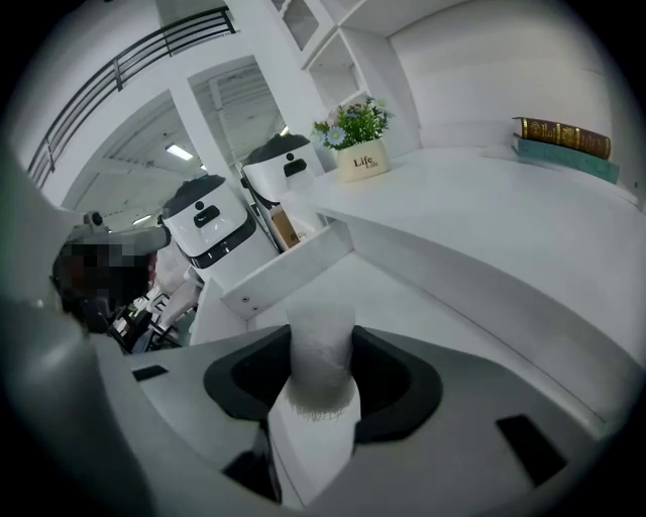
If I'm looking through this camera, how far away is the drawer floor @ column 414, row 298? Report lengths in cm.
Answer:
Roughly 20.3 centimeters
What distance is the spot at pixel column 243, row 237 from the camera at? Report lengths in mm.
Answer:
Roughly 977 millimeters
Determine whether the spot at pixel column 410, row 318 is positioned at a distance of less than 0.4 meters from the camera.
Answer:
Yep
